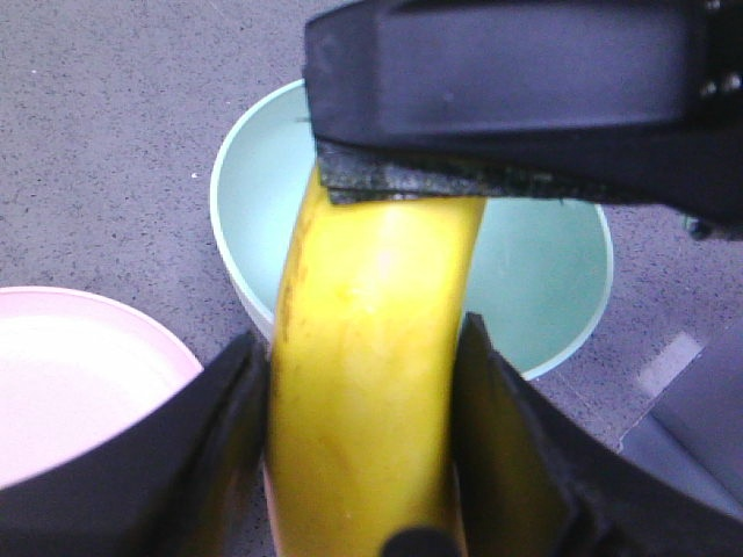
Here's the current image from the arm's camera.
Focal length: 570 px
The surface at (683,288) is 0.0 in above the table.
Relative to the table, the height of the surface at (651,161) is 9.5 in.
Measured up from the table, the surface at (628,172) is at 9.4 in.
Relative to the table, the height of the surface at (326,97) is 9.1 in.
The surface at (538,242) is 2.5 in above the table.
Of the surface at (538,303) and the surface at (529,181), the surface at (529,181) is higher.
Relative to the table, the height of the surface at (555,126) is 9.5 in.
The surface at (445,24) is 9.7 in above the table.
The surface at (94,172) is 0.0 in above the table.
